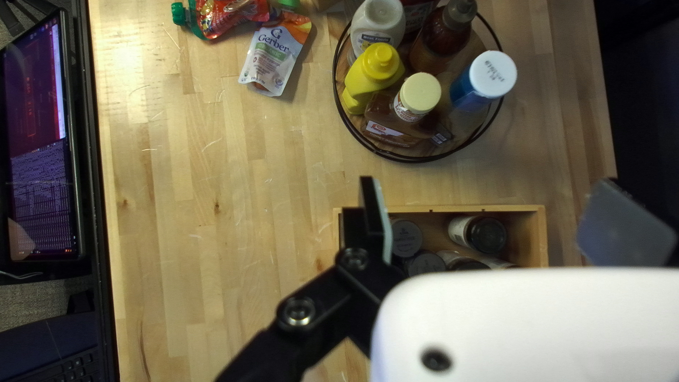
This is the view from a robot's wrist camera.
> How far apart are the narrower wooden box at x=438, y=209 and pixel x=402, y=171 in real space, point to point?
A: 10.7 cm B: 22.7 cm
A
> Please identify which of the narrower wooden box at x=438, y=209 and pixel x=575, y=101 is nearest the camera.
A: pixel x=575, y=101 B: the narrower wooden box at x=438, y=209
B
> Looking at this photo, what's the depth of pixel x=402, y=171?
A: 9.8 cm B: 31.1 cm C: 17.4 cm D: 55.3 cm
D
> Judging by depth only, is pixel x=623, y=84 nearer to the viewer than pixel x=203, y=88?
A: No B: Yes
A
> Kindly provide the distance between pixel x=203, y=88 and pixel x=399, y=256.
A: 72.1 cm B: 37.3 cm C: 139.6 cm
B
